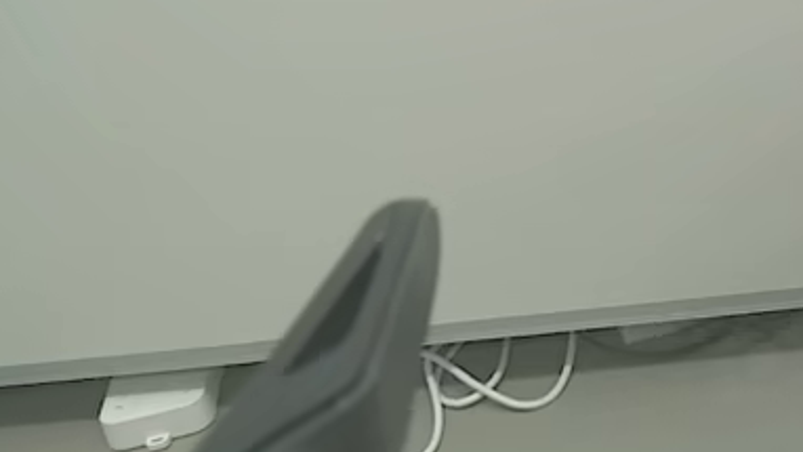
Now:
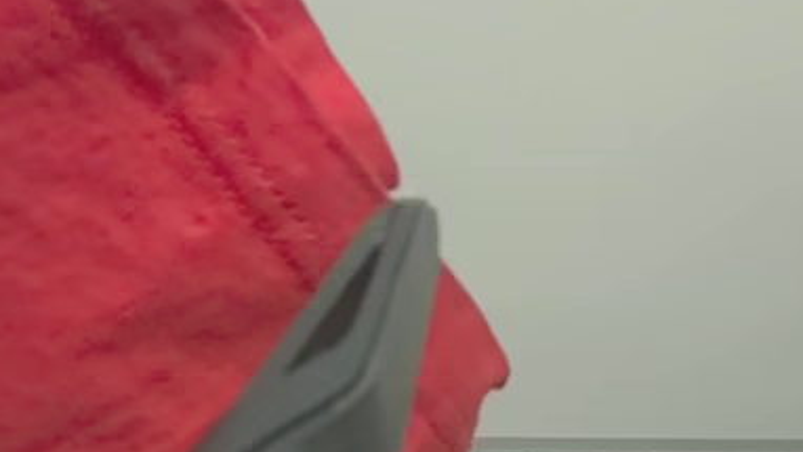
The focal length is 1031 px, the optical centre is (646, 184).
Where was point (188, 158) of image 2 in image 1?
moved
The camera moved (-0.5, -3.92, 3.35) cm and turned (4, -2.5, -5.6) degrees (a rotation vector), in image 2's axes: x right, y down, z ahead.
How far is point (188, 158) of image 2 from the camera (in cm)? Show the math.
Match in image 1: it moved, so can't triangulate
Estimated depth ≈ 13.5 cm
